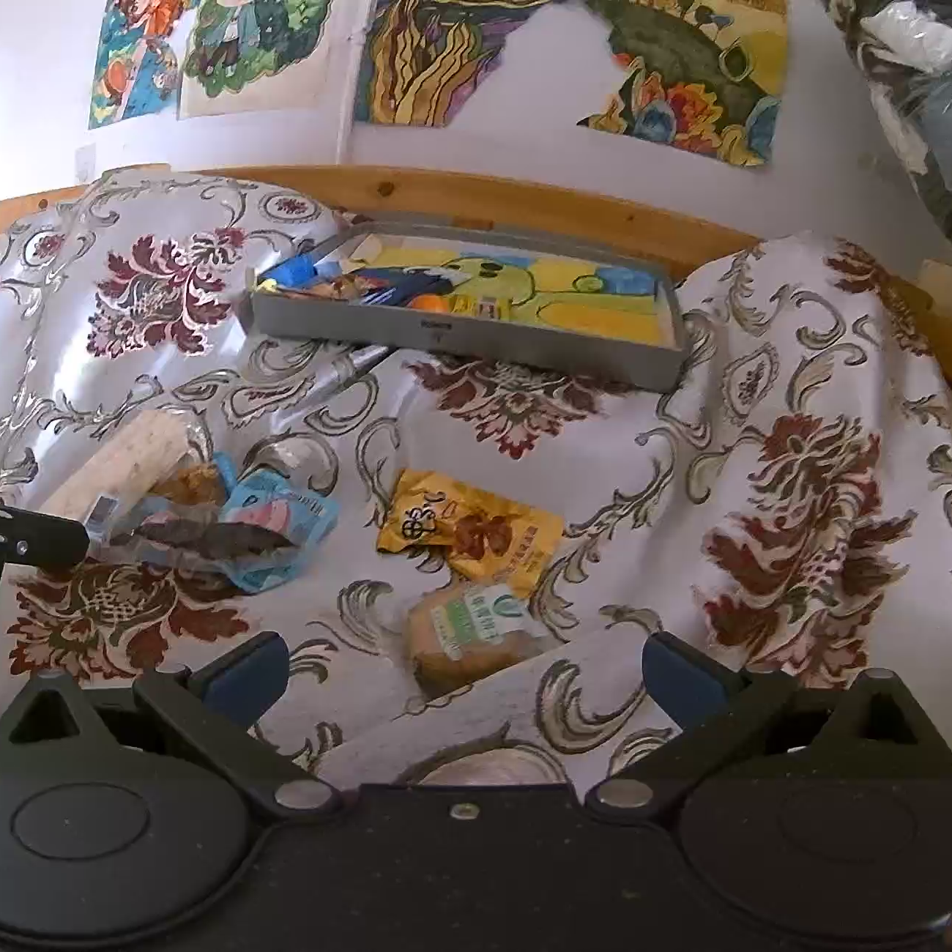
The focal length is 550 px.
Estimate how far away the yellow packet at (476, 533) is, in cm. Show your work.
True size ≈ 9.7 cm
Endpoints: (391, 505), (550, 558)
Size in pixels = sqrt((550 - 391)^2 + (558 - 505)^2) = 168 px
Distance from the camera = focal length * true size / size in pixels = 550 * 9.7 / 168 = 31.8 cm
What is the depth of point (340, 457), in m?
0.341
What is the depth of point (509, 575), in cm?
29.4
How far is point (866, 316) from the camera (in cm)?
30.0
